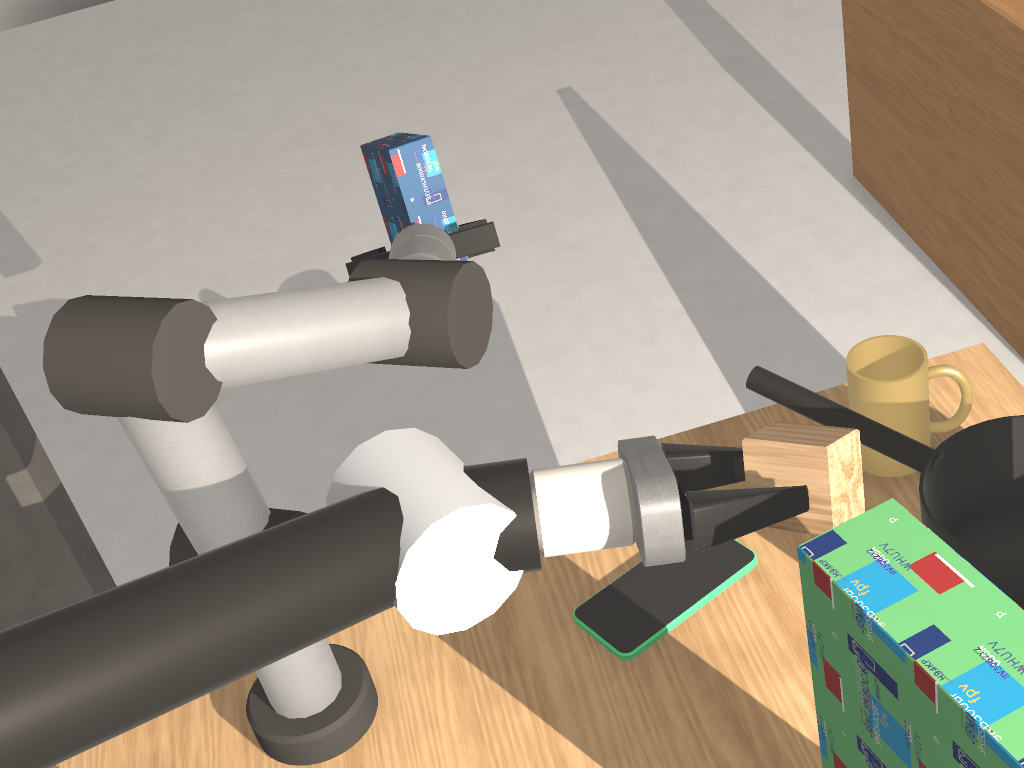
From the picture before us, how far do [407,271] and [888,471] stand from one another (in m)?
0.49

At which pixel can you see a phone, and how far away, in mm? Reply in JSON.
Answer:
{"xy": [660, 597], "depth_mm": 1149}

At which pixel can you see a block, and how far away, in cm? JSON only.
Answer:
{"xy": [809, 466], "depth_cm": 85.5}

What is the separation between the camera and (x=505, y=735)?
107.8 cm

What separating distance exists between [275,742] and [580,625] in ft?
0.86

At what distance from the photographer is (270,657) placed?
0.77 m

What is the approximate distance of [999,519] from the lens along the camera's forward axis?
114.6 cm

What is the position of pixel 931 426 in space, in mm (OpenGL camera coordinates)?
(369, -37, -1216)

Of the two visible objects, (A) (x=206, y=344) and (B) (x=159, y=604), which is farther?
(A) (x=206, y=344)

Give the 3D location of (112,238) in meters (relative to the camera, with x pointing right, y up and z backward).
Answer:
(-1.017, 0.370, -3.514)

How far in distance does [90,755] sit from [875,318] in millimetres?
1823

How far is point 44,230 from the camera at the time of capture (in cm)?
363.3

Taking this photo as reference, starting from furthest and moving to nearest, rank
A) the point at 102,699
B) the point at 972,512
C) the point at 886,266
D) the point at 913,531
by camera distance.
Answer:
the point at 886,266, the point at 972,512, the point at 913,531, the point at 102,699

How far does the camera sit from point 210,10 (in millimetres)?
4746

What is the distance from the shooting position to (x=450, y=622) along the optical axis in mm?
859

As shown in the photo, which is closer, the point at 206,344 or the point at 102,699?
the point at 102,699

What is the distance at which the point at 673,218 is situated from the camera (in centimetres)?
302.6

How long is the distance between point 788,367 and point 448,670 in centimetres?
151.5

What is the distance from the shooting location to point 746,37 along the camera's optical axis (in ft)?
12.09
